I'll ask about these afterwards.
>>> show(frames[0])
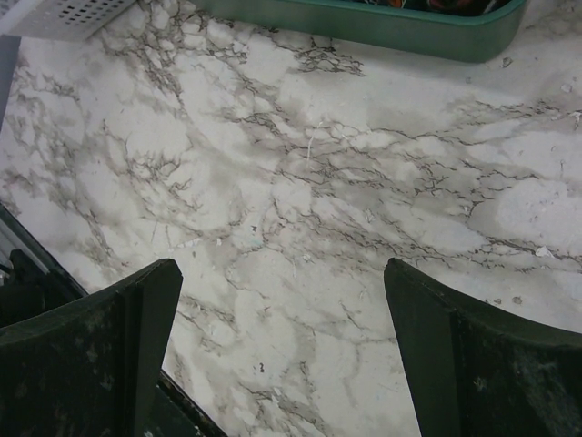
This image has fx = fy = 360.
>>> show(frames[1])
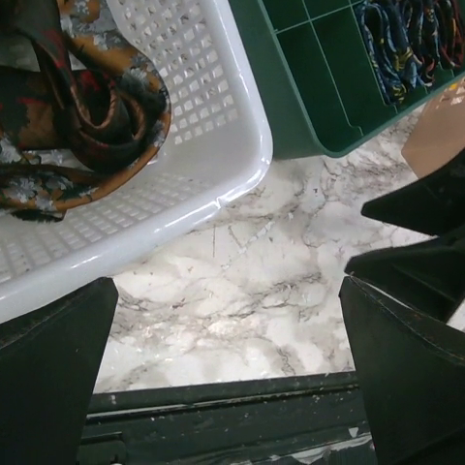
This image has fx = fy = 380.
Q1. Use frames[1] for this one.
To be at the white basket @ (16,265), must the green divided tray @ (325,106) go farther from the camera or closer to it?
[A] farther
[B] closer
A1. [B]

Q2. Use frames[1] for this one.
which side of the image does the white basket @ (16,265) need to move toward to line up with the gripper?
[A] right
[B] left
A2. [A]

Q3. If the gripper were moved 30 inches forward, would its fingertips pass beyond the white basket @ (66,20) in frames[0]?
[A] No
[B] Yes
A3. [B]

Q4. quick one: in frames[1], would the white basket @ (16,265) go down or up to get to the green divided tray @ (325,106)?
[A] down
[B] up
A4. [B]

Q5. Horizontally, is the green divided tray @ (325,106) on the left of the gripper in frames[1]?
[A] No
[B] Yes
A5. [A]

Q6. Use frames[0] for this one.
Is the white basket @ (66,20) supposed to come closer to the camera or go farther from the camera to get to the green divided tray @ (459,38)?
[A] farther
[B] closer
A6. [B]

